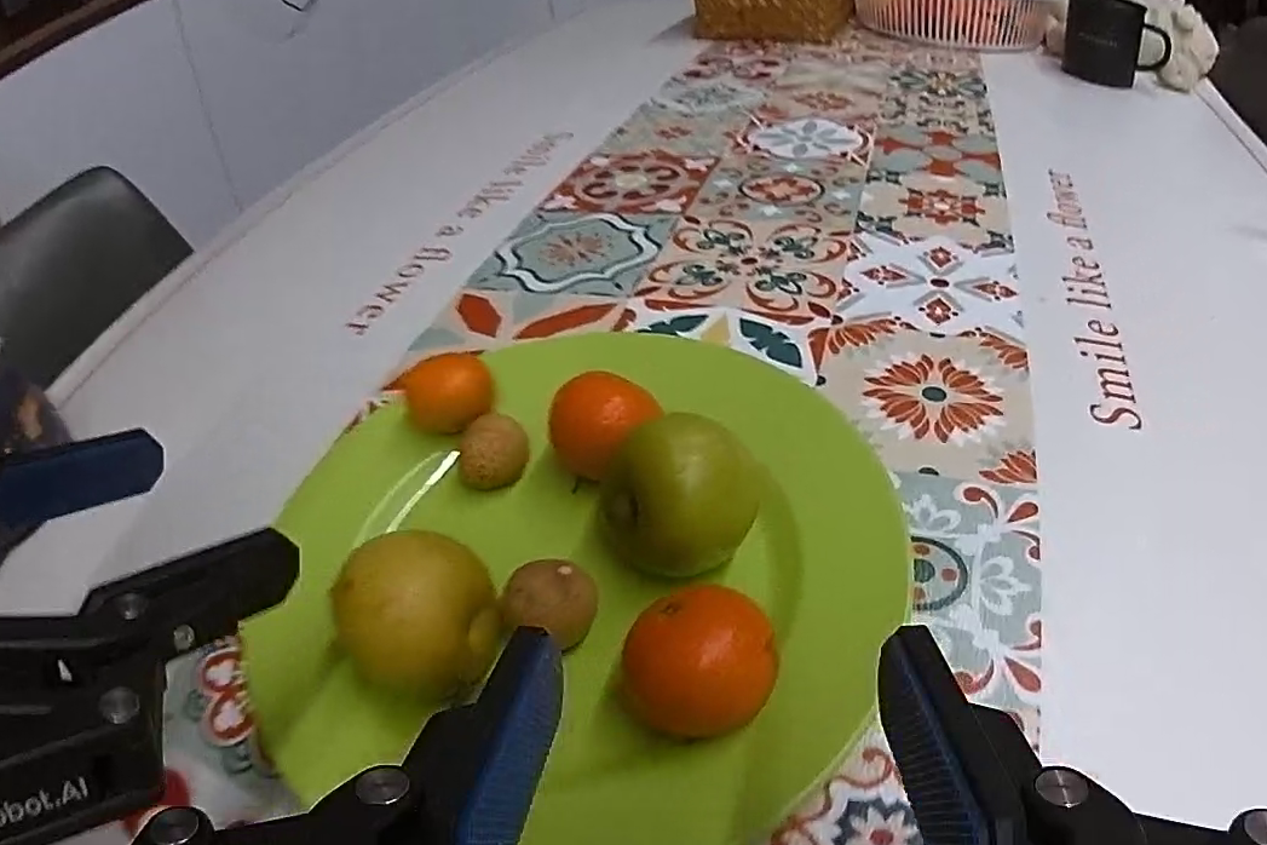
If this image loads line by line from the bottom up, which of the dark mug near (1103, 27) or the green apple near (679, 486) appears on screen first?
The green apple.

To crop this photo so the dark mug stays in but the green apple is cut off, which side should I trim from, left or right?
Left.

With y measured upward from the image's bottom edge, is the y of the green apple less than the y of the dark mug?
Yes.

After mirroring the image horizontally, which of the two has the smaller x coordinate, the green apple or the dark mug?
The dark mug.

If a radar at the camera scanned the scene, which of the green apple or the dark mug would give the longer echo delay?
The dark mug.

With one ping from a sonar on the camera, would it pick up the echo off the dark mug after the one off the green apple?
Yes.

